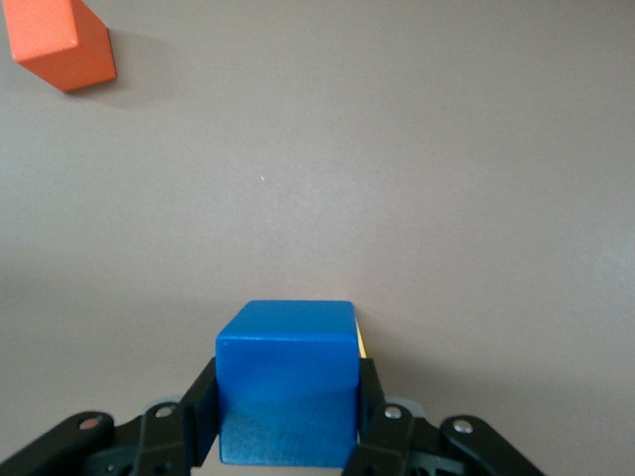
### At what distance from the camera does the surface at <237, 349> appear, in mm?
129 millimetres.

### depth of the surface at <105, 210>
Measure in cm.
31.1 centimetres.

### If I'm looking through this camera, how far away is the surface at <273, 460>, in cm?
12.8 centimetres.

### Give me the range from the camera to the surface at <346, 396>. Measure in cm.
12.8 centimetres.

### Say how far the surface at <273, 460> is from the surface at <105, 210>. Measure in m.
0.261 metres.

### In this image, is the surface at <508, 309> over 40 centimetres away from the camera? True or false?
False.

